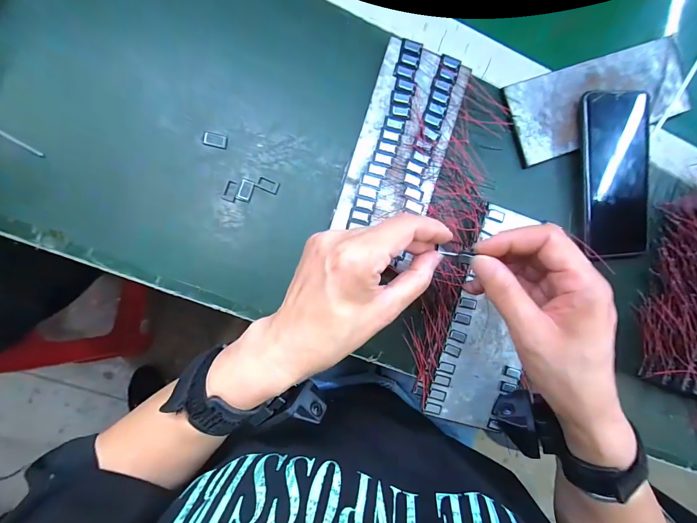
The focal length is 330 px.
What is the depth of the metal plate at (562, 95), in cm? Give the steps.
Opposite edges: (514, 127), (682, 73)
True span ≈ 18.3 cm
Apparent span = sqrt((682 - 514)^2 + (127 - 73)^2) = 176 px
Distance from the camera = focal length * true span / apparent span = 330 * 18.3 / 176 = 34.3 cm
